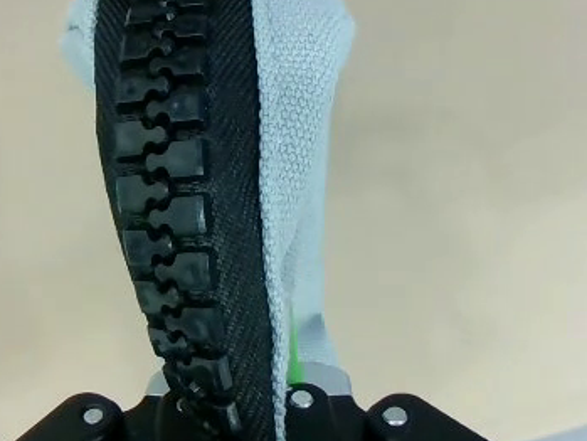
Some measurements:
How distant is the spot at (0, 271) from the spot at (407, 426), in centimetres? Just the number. 39
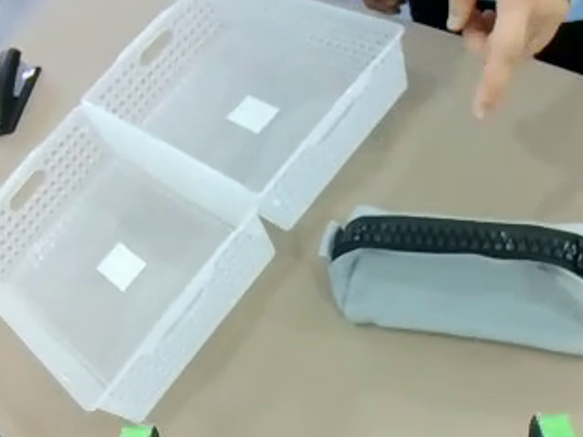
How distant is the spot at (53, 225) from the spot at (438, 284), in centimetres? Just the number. 43
